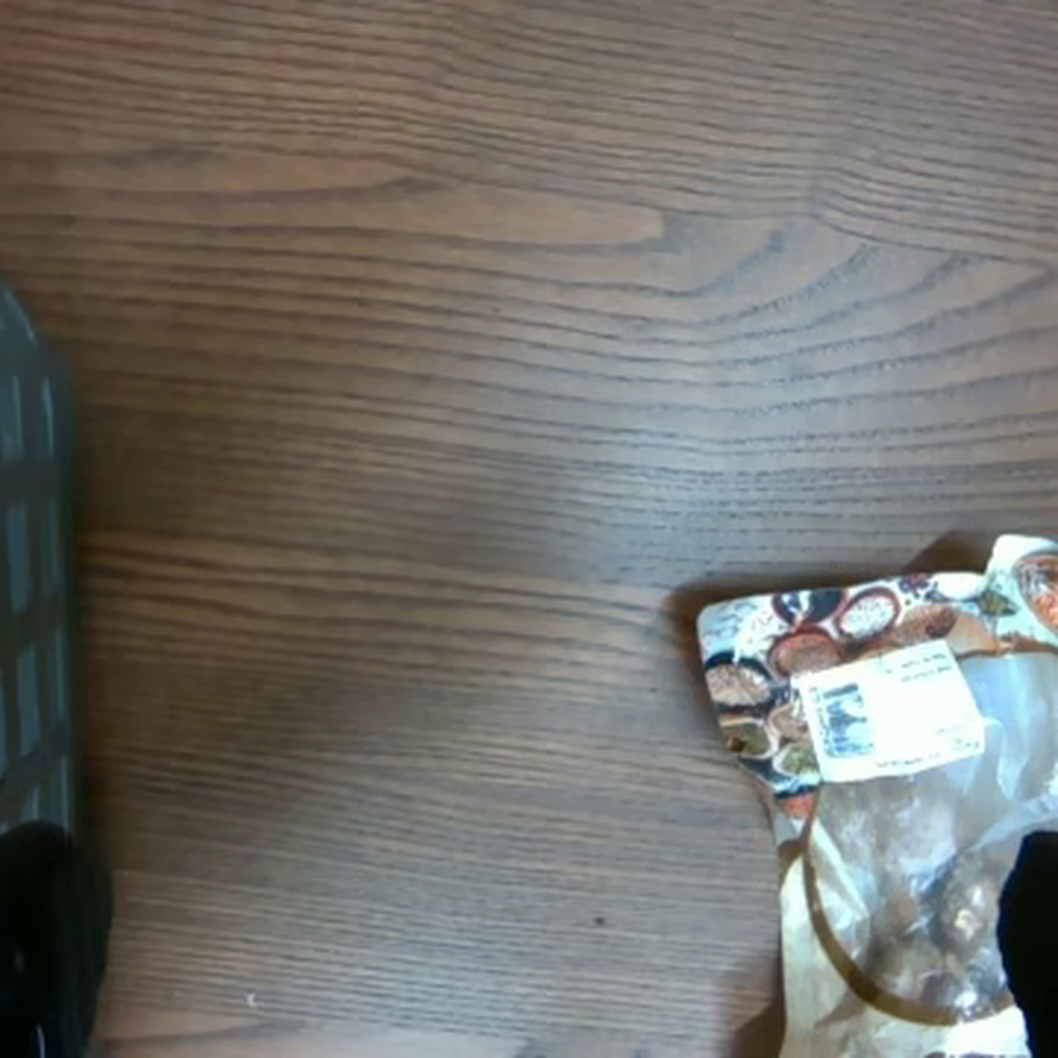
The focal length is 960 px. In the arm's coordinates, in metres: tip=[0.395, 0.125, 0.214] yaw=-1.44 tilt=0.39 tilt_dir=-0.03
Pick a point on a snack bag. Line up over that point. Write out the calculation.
Snack bag: pixel (930, 695)
Going straight down, the gripper lands at: (503, 587)
Error right in the image ≈ 0.129 m
Error up in the image ≈ -0.027 m
Image right, in the arm's axes = (cos(yaw), sin(yaw)) = (cos(-1.44), sin(-1.44)) = (0.130, -0.991)
Image up, in the arm's axes = (-sin(yaw), cos(yaw)) = (0.991, 0.130)
Move = error right × image right + error up × image up = 0.129 × (0.130, -0.991) + (-0.027) × (0.991, 0.130) = (-0.010, -0.131) m
Goal = tip + move = (0.395, 0.125) + (-0.010, -0.131) = (0.385, -0.006) m
Distance to move = √((-0.010)² + (-0.131)²) = 0.131 m
Lined up already (within 0.02 m)? 0.131 ≥ 0.02, so no
